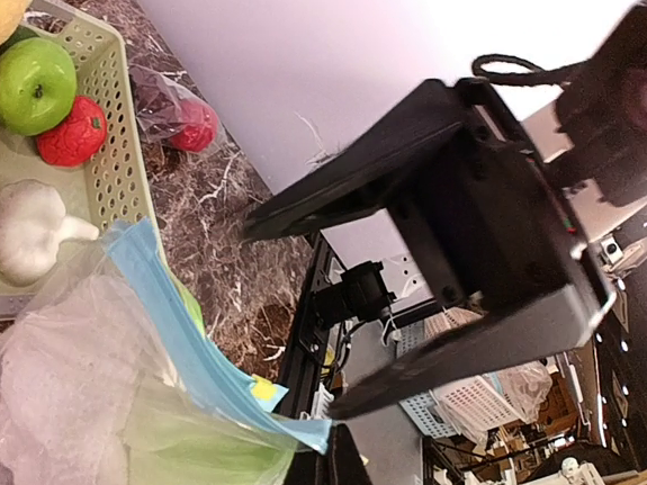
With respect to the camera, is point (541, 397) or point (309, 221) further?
point (541, 397)

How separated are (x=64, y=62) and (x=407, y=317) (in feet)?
2.743

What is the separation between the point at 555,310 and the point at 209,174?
1.695 ft

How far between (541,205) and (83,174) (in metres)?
0.379

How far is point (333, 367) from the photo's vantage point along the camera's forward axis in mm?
606

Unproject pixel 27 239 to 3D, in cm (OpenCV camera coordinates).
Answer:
(-21.5, -0.1, 22.4)

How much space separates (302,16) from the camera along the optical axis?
60.0 cm

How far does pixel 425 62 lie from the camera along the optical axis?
61.2 cm

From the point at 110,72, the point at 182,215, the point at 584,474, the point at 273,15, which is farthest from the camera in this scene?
the point at 584,474

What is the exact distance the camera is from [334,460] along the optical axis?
7.5cm

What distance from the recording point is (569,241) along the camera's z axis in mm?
110

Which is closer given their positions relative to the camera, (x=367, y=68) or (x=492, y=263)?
(x=492, y=263)

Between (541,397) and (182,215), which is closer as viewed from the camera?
(182,215)

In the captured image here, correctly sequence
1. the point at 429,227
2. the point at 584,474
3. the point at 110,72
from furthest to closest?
the point at 584,474
the point at 110,72
the point at 429,227

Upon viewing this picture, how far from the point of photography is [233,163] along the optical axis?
2.022 feet

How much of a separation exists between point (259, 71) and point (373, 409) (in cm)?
68.0

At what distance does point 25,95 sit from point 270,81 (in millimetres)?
511

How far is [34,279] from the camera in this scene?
23.5 centimetres

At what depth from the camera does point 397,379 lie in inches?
3.81

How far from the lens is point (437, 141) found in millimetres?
119

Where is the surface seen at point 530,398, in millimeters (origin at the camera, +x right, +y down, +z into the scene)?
(447, 339, 707)

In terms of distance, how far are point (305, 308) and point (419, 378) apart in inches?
20.33

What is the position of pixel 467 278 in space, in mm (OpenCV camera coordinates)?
(57, 14, 146)
